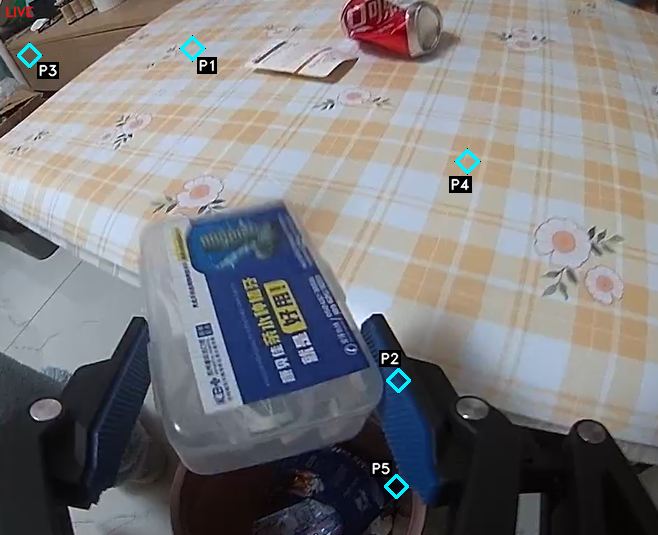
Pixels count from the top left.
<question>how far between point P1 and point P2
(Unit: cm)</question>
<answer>59.7</answer>
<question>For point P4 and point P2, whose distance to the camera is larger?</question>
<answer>point P4</answer>
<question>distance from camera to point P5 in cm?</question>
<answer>47.6</answer>
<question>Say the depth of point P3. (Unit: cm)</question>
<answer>123.1</answer>
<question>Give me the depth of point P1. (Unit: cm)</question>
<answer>54.1</answer>
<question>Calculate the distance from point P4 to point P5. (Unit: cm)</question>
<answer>38.2</answer>
